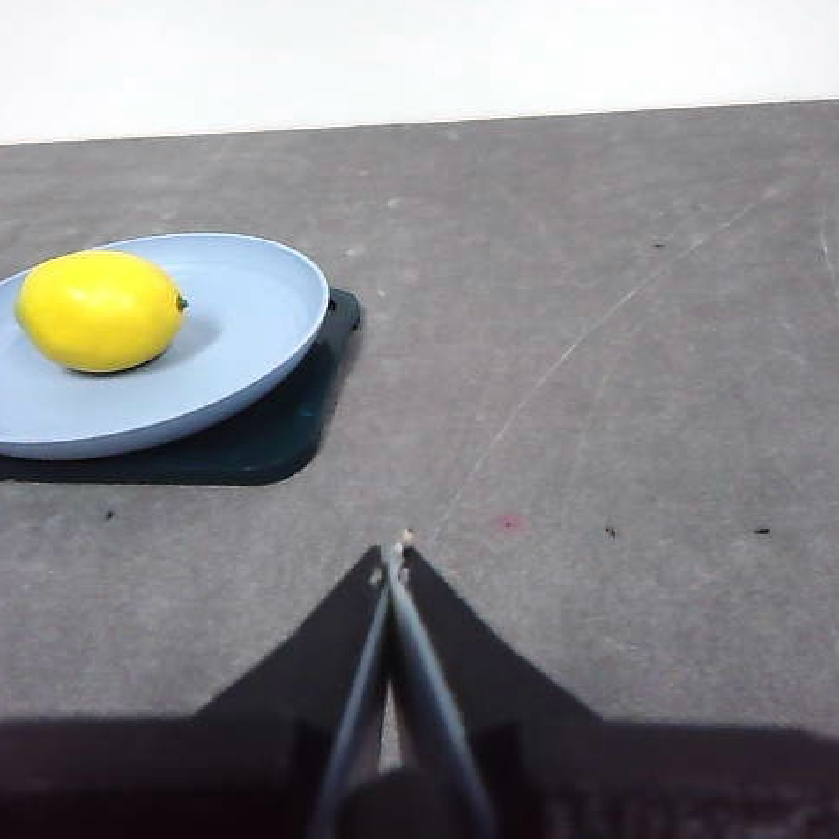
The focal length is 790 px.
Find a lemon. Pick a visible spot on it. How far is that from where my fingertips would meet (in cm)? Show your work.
Where the fingertips would meet: pixel (397, 604), depth ≈ 12.3 cm
Lemon: pixel (101, 309), depth ≈ 36.0 cm
Ahead = object depth - fingertip depth = 36.0 - 12.3 = 23.7 cm
Right of the fingertips ≈ -13.2 cm
Down from the fingertips ≈ -7.7 cm
Distance = sqrt(ahead^2 + right^2 + down^2) = sqrt(23.7^2 + (-13.2)^2 + (-7.7)^2) = 28.2 cm
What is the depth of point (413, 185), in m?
0.602
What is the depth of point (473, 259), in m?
0.488
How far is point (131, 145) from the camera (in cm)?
75.3
